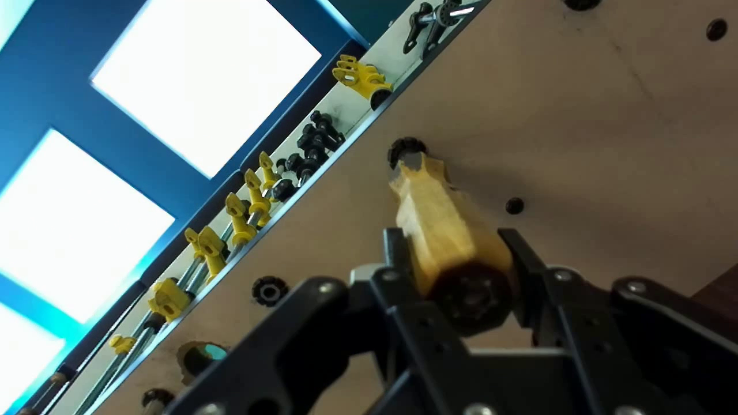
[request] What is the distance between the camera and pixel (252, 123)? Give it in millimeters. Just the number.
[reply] 3065
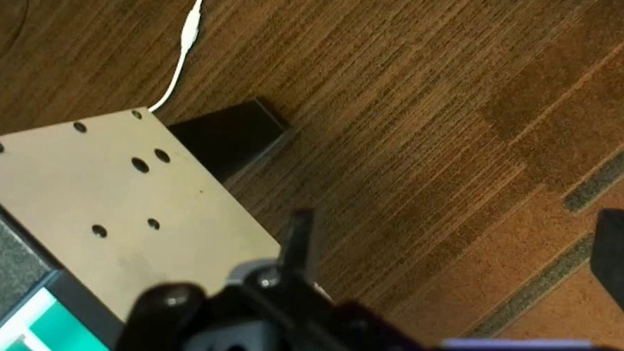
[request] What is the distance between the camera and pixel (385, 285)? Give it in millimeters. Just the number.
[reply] 1210
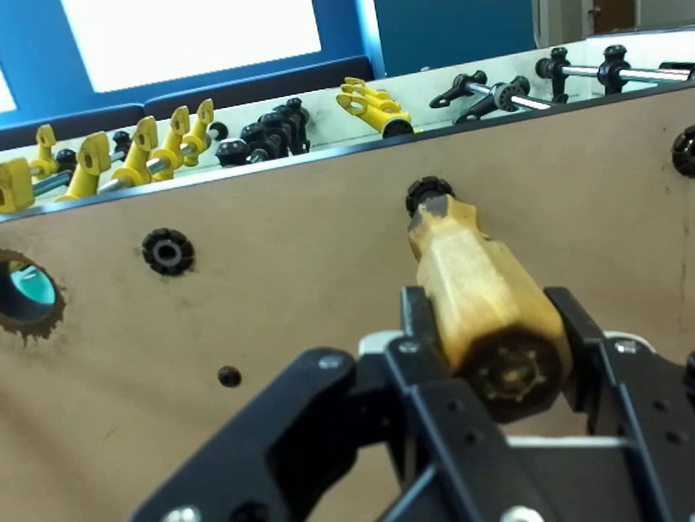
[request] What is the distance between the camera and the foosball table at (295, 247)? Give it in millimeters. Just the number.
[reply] 297
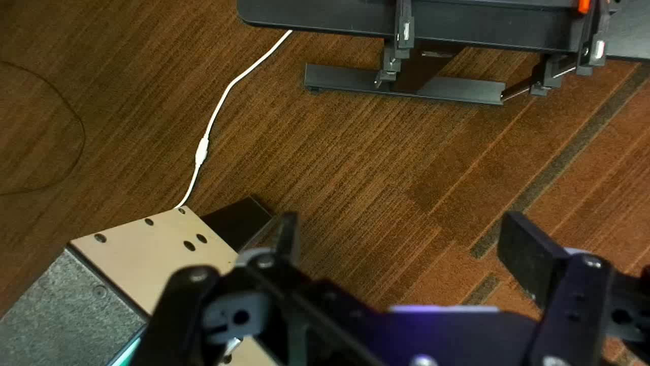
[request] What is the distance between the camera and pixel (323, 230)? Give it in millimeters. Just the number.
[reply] 1178
